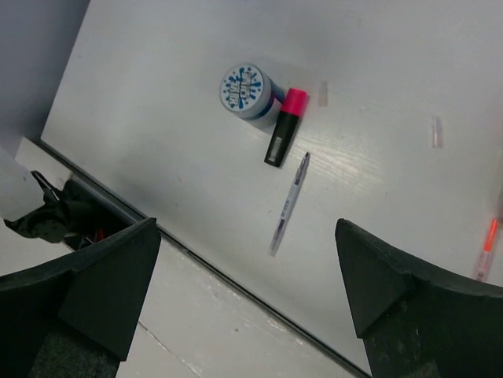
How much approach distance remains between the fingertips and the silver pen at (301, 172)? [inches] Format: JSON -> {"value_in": 7.6}
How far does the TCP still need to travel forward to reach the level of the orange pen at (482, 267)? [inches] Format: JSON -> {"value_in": 2.3}
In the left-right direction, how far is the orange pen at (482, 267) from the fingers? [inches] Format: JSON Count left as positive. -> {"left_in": -9.3}
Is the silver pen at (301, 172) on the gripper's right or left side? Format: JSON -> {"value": "right"}
